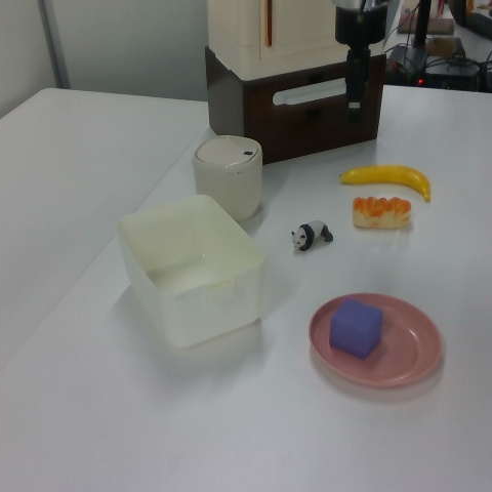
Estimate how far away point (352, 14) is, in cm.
91.3
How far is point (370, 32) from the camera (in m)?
0.918
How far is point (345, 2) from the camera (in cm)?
89.7
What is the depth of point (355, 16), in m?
0.909
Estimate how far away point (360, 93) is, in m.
0.934
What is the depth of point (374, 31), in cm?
91.9
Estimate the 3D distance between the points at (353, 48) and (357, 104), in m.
0.082
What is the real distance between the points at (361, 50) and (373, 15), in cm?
5.1
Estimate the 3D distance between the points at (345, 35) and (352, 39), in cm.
1.1
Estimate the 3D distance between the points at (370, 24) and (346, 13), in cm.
3.8
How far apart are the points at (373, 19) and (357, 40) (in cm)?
3.6
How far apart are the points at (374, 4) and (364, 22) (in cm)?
2.8
